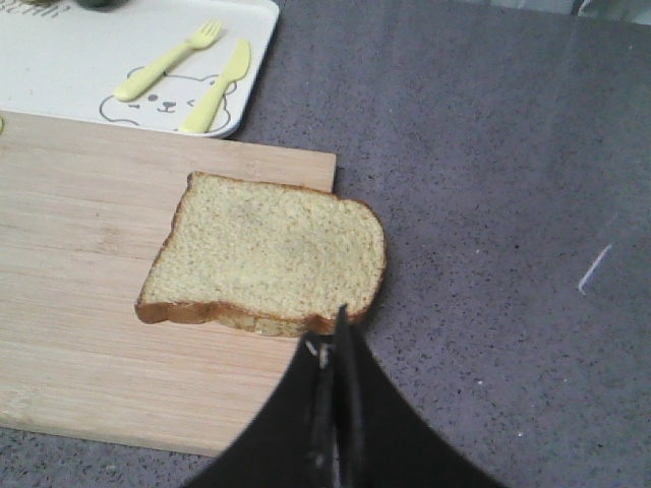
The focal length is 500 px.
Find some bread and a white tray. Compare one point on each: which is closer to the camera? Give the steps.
Bread: at (265, 258), depth ≈ 31.5 cm
White tray: at (66, 53), depth ≈ 50.2 cm
Depths: 31.5 < 50.2
Closer to the camera: bread
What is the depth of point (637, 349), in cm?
32.7
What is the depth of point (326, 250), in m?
0.322
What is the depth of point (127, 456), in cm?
26.5
